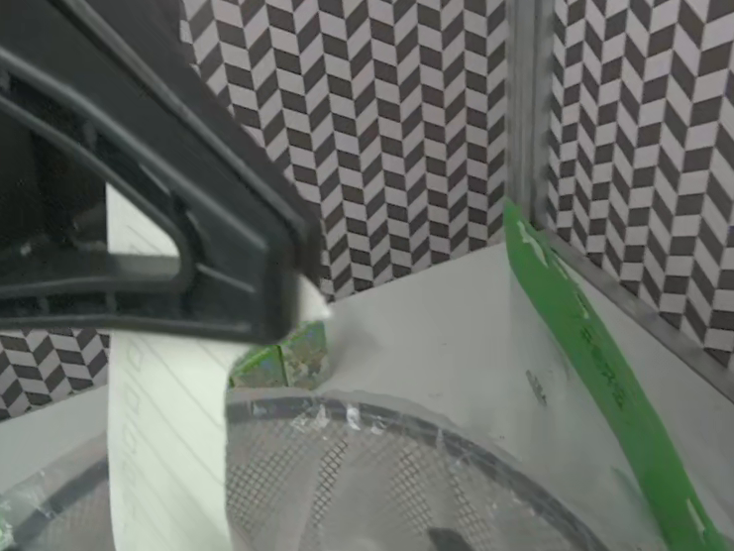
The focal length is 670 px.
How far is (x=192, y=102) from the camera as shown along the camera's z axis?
0.278 feet

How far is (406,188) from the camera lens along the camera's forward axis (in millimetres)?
767

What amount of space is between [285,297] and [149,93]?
3.2cm

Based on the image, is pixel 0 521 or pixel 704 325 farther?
pixel 704 325

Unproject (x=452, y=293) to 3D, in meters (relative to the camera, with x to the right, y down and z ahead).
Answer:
(0.078, 0.014, 0.768)

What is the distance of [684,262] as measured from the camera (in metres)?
0.643

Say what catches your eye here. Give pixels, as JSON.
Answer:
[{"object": "receipt", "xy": [163, 451]}]

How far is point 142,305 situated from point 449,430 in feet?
0.640

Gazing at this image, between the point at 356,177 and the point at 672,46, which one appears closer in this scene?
the point at 672,46

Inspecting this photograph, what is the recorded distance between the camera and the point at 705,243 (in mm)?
618

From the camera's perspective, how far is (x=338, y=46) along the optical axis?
644 mm

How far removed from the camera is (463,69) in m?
0.721

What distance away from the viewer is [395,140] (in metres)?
0.729

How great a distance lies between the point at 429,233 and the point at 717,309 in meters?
0.277

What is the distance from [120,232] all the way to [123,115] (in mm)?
19

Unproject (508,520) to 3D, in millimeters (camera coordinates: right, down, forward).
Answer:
(42, 76, 261)

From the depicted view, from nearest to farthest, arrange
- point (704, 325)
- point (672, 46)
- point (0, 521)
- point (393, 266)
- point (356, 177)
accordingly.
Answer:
point (0, 521) < point (672, 46) < point (704, 325) < point (356, 177) < point (393, 266)

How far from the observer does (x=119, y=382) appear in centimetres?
11.7
